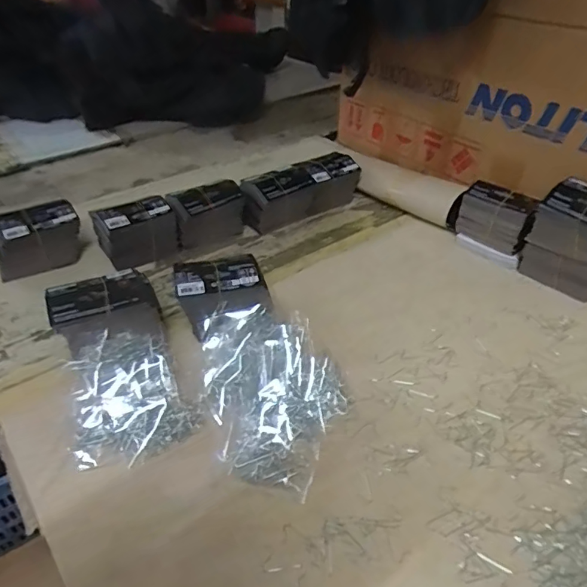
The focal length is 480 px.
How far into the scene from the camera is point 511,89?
0.73m

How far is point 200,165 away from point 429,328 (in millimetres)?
637

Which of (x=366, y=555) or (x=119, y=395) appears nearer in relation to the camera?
(x=366, y=555)

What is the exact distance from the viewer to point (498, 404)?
0.50 m

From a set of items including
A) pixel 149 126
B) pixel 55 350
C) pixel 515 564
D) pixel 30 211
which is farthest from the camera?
pixel 149 126

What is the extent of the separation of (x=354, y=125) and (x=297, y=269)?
476 mm

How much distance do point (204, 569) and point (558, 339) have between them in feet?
1.55

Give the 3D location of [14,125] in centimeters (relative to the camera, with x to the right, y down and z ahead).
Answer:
(-64.2, -38.7, 109.7)

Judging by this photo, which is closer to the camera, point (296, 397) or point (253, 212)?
point (296, 397)

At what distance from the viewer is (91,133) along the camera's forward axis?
1045 mm

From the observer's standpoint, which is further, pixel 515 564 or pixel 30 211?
pixel 30 211

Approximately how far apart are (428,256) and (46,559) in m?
1.02

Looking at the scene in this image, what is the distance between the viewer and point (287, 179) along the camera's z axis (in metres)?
0.77

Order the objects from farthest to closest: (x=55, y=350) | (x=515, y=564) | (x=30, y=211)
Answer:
(x=30, y=211)
(x=55, y=350)
(x=515, y=564)

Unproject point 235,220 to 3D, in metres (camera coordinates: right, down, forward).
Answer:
(-0.090, -0.113, 0.735)

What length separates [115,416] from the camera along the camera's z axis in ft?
1.53

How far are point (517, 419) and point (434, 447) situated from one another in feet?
0.32

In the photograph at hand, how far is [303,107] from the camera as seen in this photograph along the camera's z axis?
1242mm

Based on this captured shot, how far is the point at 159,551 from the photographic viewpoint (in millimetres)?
385

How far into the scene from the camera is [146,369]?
490mm

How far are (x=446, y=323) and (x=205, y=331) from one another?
0.30m

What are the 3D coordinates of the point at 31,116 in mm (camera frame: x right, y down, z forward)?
(-590, -397, 1074)

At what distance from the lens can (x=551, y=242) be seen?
62.6 cm
